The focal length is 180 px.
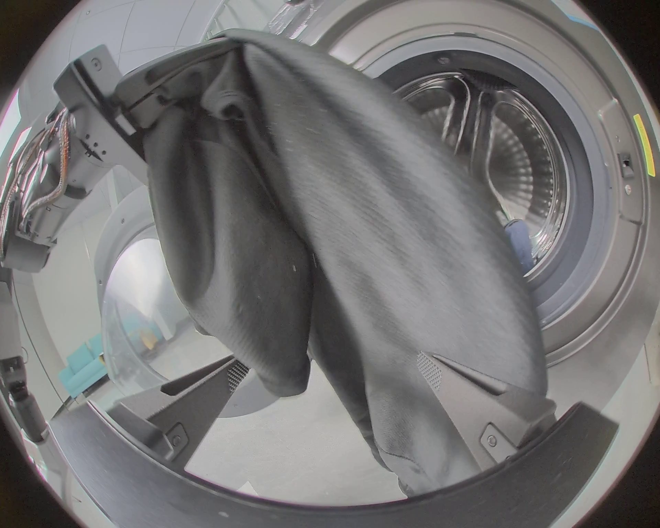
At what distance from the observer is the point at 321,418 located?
1.359ft

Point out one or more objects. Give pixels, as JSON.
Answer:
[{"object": "hanging cloth", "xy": [385, 275]}]

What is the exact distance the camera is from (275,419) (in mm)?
449

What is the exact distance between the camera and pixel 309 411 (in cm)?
44.9
